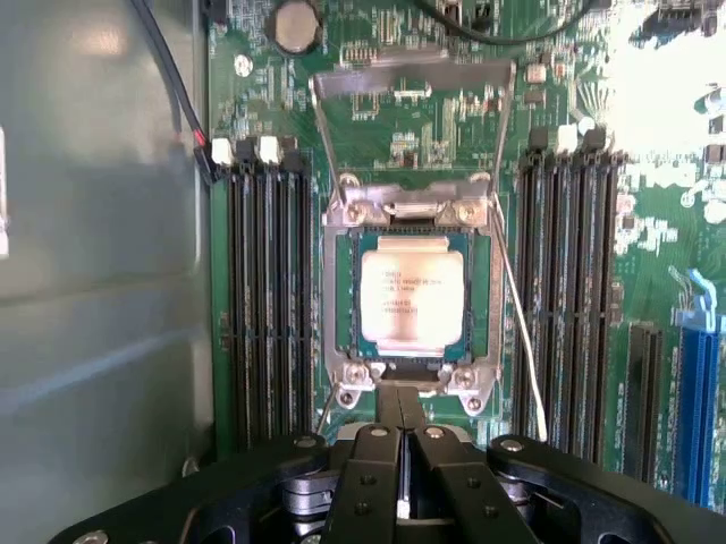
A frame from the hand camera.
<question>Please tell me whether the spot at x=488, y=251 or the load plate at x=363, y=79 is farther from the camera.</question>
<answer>The spot at x=488, y=251, it's more distant.</answer>
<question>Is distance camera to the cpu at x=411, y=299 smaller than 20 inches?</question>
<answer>yes</answer>
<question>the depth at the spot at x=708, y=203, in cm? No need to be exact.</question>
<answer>Approximately 18 centimetres.</answer>
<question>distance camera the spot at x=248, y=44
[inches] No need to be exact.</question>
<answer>I'd say 8 inches.</answer>
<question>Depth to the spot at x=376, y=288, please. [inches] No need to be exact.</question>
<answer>Maybe 7 inches.</answer>
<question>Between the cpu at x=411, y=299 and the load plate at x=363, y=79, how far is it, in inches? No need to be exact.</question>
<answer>The distance is about 4 inches.</answer>
